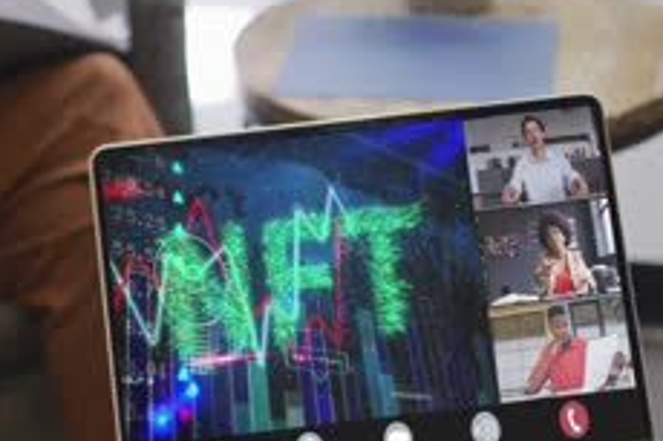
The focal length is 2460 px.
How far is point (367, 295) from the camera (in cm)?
172.0
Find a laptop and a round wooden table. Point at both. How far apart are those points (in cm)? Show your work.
Laptop: pixel (376, 347), depth ~ 171.8 cm
Round wooden table: pixel (586, 53), depth ~ 241.3 cm
Gap across the image ~ 39.6 cm
Depth gap = 241.3 - 171.8 = 69.5 cm
Total distance = sqrt(gap across the image**2 + depth gap**2) = sqrt(39.6**2 + 69.5**2) = 80.0 cm
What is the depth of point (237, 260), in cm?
172.4
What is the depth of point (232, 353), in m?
1.715
